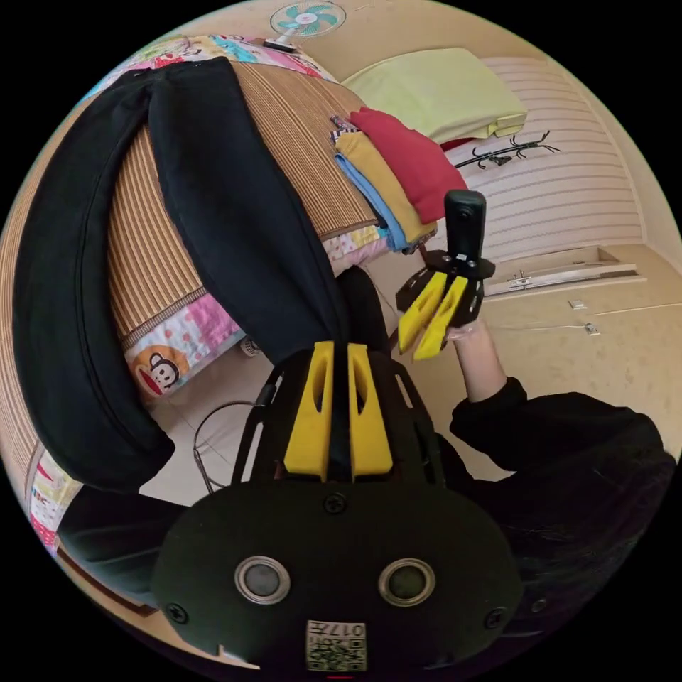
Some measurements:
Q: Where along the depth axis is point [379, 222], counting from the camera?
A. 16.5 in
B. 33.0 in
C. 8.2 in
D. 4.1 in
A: A. 16.5 in
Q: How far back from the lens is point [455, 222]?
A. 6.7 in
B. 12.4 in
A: A. 6.7 in
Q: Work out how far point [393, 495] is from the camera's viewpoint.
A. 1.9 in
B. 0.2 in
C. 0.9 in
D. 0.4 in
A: A. 1.9 in
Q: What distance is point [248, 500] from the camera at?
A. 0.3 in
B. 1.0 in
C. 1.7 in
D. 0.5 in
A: C. 1.7 in
